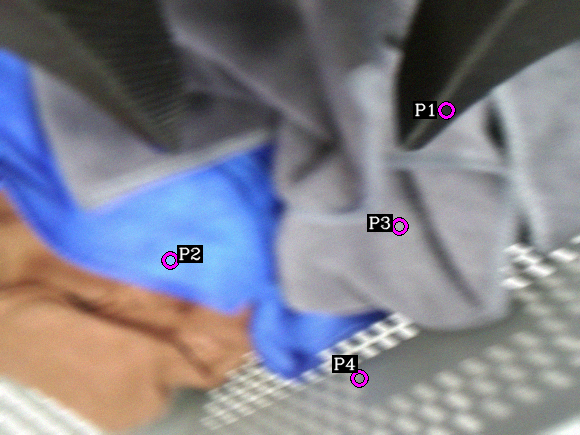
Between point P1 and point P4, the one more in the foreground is point P1.
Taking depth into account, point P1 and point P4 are 0.132 m apart.
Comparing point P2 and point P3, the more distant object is point P2.
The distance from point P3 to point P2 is 0.106 m.
